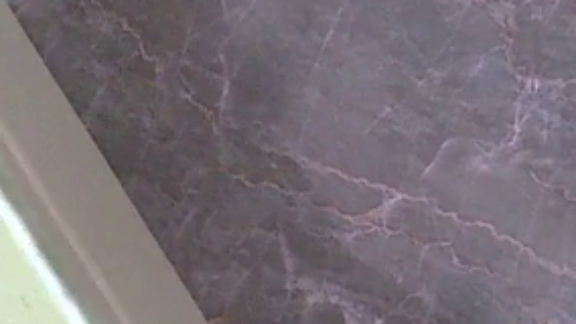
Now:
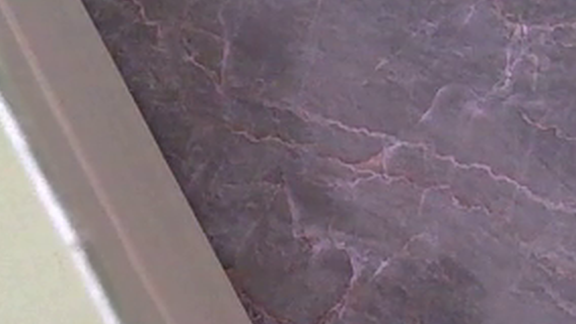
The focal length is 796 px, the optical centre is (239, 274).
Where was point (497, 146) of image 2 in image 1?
[502, 205]
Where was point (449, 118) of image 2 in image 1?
[453, 173]
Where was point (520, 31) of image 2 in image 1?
[531, 85]
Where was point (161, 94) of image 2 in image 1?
[156, 132]
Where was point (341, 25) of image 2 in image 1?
[345, 70]
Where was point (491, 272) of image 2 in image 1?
out of view
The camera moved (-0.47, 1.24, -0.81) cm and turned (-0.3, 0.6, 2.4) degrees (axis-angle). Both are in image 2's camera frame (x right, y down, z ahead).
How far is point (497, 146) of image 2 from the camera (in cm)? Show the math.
Same point in image 1: (502, 205)
Lens distortion: small
With the camera's turn undone = (502, 205) rotated by (0.3, -0.6, -2.4) degrees = (490, 190)
Shift in y = 190 - 146 = 44 px
Pixels from centre = 190 - 274 = -84 px
Depth = (focal length · move down - pixels from centre · move ahead) / shift = (796 · 1.24 - (-84) · (-0.81)) / 44 = (987.04 - 68.04) / 44 = 919 / 44 = 20.9 cm
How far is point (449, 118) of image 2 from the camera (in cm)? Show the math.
Same point in image 1: (453, 173)
Lens distortion: small
With the camera's turn undone = (453, 173) rotated by (0.3, -0.6, -2.4) degrees = (440, 160)
Shift in y = 160 - 118 = 42 px
Pixels from centre = 160 - 274 = -114 px
Depth = (focal length · move down - pixels from centre · move ahead) / shift = (796 · 1.24 - (-114) · (-0.81)) / 42 = (987.04 - 92.34) / 42 = 894.7 / 42 = 21.3 cm
